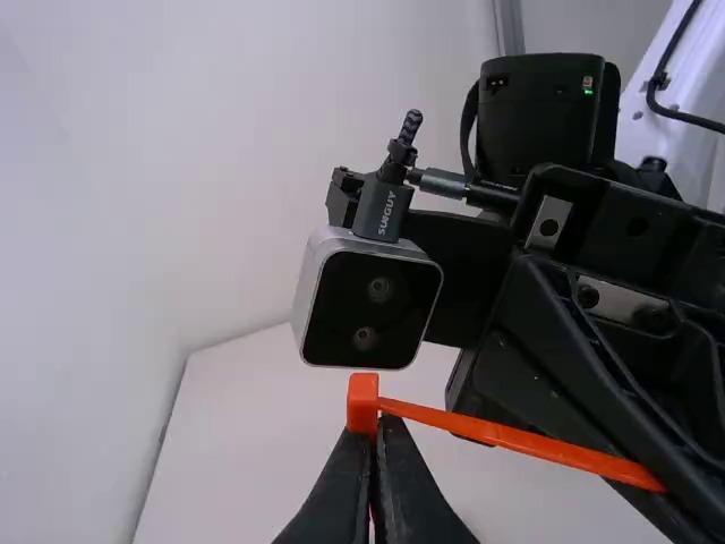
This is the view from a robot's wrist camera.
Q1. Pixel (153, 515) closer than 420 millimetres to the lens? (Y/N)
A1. N

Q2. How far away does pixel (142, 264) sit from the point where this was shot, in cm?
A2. About 86.1 centimetres

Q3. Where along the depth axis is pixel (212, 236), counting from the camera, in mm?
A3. About 870 millimetres

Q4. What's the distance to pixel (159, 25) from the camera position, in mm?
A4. About 716 millimetres

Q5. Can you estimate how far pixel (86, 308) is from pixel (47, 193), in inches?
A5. About 7.2 inches

